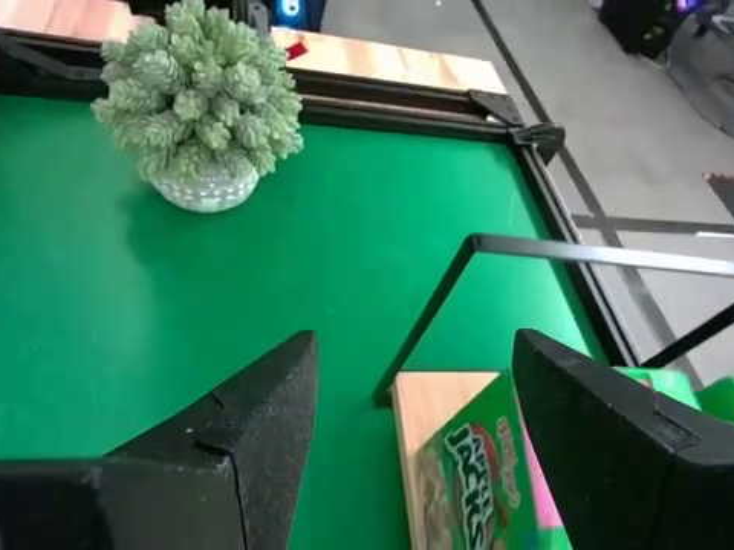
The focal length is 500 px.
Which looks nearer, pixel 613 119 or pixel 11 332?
pixel 11 332

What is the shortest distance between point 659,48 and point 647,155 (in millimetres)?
1087

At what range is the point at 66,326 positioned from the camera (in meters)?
0.33

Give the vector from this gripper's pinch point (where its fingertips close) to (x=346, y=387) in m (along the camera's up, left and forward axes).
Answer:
(-0.061, 0.028, 0.248)

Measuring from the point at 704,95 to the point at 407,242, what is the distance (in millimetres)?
3026

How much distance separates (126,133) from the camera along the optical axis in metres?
0.34

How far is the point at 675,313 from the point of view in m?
1.47

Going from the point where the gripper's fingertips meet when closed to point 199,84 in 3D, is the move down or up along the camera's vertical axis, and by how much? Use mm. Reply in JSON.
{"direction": "up", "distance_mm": 139}

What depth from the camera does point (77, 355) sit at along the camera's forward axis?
12.75 inches

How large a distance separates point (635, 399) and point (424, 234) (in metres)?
0.40

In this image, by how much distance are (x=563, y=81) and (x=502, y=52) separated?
0.33 metres

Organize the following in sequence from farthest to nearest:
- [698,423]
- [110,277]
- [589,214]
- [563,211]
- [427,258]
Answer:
[589,214], [563,211], [427,258], [110,277], [698,423]

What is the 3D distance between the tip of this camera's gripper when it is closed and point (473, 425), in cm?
13.7

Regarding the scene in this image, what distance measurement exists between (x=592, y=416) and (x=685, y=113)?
121.88 inches

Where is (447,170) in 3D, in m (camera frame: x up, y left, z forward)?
(0.111, -0.086, 0.529)

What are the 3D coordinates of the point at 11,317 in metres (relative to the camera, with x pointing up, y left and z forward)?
(-0.027, 0.230, 0.327)

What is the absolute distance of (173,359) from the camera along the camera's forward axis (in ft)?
1.11

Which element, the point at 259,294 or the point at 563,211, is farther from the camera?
the point at 563,211

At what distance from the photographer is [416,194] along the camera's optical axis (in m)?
0.49

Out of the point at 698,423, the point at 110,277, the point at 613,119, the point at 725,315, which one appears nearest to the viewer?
the point at 698,423

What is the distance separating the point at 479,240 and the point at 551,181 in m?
0.36

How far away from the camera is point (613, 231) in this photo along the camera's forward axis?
1811mm

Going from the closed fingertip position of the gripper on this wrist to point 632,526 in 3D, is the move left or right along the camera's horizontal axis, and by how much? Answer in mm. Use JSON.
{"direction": "right", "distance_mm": 22}

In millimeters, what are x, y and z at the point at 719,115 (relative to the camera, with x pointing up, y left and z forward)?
(854, -1883, 2583)

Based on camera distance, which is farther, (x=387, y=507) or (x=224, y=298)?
(x=224, y=298)

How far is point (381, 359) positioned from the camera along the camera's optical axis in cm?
37.7

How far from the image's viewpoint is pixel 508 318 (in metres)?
0.43
